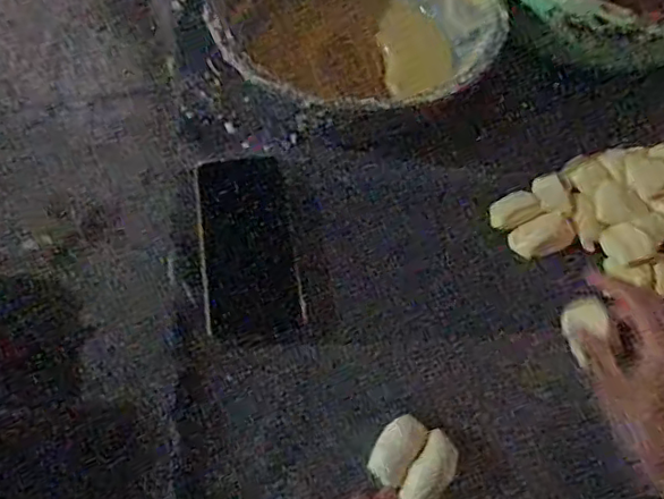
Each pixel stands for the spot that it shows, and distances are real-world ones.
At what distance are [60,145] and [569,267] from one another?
1.42 meters

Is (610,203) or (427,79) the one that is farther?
(427,79)

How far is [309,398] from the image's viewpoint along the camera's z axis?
20.79 inches

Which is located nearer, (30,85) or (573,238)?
(573,238)

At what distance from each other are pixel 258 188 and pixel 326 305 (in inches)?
4.88

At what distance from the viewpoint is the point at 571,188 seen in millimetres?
596

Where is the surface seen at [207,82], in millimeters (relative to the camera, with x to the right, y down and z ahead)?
(-125, -168, 650)

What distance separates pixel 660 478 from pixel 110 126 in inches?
60.41

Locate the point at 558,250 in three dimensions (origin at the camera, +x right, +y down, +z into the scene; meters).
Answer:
(0.202, 0.001, 0.576)

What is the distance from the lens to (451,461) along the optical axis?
0.47 m

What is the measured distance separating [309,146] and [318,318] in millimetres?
164

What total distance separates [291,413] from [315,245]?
0.492ft

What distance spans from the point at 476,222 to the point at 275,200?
0.601 feet

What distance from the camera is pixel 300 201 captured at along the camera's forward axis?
1.936 ft

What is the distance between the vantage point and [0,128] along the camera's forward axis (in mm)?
1553

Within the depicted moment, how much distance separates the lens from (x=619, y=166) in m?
0.60

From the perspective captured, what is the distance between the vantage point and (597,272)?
56.0cm

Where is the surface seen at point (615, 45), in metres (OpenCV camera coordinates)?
(0.274, -0.197, 0.623)

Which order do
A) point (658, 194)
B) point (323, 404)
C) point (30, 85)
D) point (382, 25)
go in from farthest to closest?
point (30, 85) → point (382, 25) → point (658, 194) → point (323, 404)

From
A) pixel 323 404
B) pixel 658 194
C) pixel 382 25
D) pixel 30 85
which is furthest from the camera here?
pixel 30 85

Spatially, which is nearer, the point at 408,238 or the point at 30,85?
the point at 408,238

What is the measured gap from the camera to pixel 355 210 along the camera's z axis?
0.60 meters

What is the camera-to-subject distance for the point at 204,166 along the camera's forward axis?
23.22 inches
